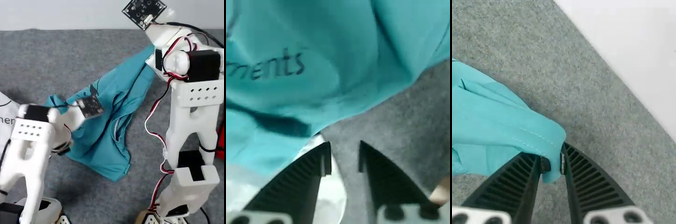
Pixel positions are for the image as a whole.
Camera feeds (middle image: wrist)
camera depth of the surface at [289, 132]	177 millimeters
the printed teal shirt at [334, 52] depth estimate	164 millimeters
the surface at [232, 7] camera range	166 millimeters
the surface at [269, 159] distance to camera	179 millimeters
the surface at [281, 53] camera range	172 millimeters
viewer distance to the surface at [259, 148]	176 millimeters
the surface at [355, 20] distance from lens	155 millimeters
